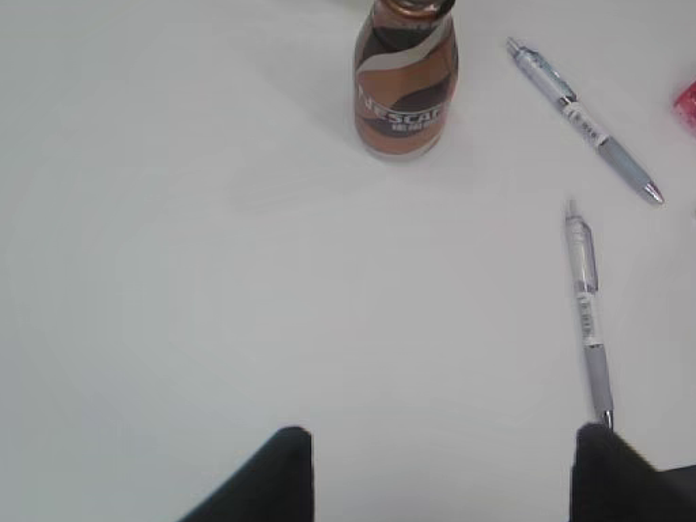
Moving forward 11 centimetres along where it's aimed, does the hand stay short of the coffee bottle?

Yes.

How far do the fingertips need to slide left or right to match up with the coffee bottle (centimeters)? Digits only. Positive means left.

+1.6

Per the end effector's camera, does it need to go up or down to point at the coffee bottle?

up

